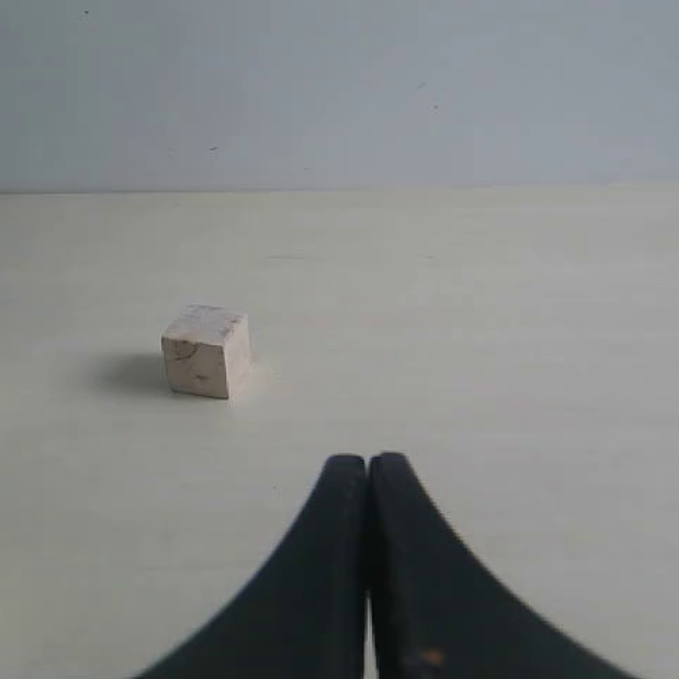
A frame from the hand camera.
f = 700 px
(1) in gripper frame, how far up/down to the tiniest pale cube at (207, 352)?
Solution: 8.5 cm down
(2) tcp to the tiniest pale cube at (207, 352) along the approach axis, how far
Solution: approximately 26.8 cm
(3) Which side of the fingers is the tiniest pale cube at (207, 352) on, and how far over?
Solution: 8.5 cm left
